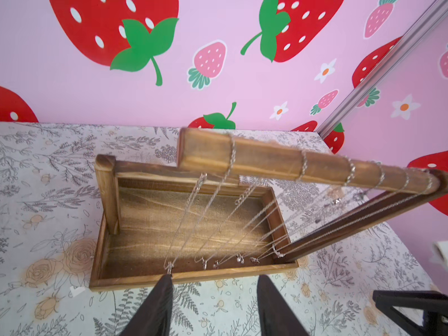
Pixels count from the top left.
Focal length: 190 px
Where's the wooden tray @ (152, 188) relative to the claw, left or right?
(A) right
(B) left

B

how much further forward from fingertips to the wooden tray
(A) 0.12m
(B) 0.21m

B

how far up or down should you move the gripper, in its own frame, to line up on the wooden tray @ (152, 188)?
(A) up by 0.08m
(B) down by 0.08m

B

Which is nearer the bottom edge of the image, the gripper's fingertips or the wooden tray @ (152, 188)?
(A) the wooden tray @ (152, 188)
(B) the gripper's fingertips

B

